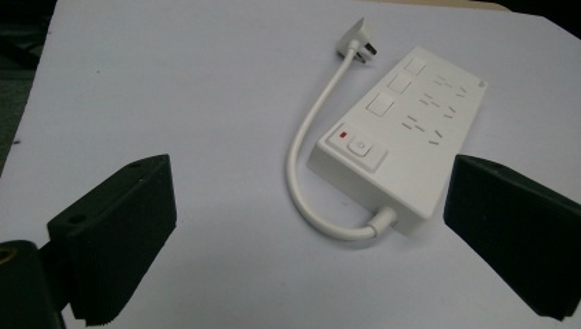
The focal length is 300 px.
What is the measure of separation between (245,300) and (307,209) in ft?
0.210

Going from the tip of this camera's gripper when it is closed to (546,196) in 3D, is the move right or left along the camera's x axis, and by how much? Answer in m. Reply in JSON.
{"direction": "right", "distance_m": 0.049}

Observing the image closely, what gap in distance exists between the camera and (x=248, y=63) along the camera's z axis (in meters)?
0.282

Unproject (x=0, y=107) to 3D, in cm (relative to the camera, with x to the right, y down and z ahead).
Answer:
(-98.6, -19.5, 100.6)

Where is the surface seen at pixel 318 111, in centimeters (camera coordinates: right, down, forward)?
(2.4, -4.6, 25.9)

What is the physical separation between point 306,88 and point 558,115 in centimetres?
30.7

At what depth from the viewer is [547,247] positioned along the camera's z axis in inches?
2.64

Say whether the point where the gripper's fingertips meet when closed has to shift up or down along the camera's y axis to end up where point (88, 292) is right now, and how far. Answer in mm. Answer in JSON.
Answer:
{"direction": "down", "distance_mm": 24}

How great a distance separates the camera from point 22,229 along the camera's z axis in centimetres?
15.1

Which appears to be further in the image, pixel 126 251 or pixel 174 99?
pixel 174 99

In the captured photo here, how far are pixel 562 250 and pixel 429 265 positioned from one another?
0.135 meters

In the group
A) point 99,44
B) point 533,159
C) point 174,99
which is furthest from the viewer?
point 533,159

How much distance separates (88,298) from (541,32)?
0.725 metres

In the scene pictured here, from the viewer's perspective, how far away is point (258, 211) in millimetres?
186

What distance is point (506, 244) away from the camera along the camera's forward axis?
0.077m

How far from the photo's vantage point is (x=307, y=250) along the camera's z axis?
177 millimetres

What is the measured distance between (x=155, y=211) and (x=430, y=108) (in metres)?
0.240

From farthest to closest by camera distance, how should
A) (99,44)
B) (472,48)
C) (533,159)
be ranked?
(472,48) > (533,159) > (99,44)

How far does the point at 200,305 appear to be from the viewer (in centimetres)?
14.7

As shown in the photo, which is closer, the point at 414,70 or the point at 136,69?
the point at 136,69

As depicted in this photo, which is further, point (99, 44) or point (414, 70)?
point (414, 70)

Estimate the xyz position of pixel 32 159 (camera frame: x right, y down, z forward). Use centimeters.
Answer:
(-15.3, -0.3, 17.5)

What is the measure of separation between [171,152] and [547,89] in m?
0.461

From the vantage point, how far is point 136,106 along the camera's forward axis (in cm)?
21.9

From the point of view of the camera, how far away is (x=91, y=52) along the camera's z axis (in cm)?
24.4

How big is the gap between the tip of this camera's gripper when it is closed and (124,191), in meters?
0.065

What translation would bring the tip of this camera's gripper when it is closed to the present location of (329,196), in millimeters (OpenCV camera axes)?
(17, 20, 93)
